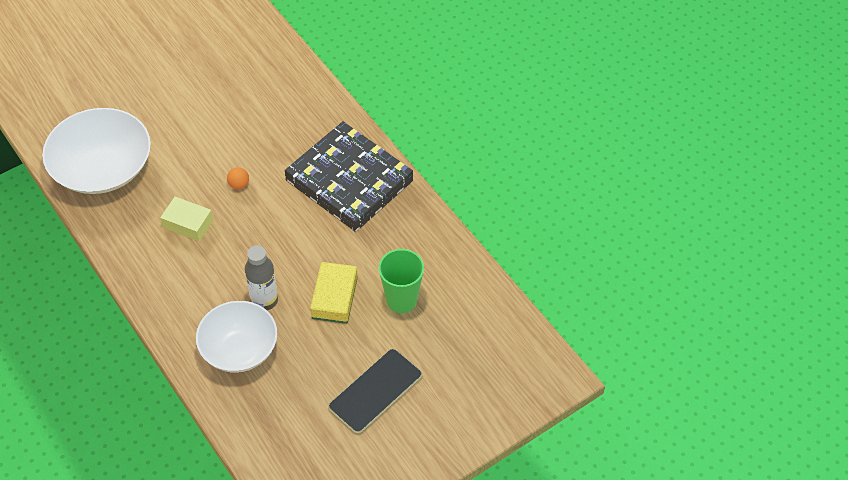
Please report the distance between the lens and the point at (x=7, y=155). Round it.
Answer:
~341 cm
Looking at this photo, what's the depth of the box near (x=349, y=176)? Round it.
Answer:
~239 cm
Say the depth of the point at (x=49, y=139). Round it.
Answer:
~240 cm
Give me the depth of the cup near (x=401, y=279). Round it.
Answer:
~227 cm
How far back from the lens is the bowl near (x=236, y=336)? Round it.
Answer:
~223 cm
Which has the larger distance to the camera, the block near (x=186, y=218) or the point at (x=36, y=361)?
Answer:
the point at (x=36, y=361)
Camera distance of the point at (x=413, y=262)? Round it.
Answer:
~223 cm
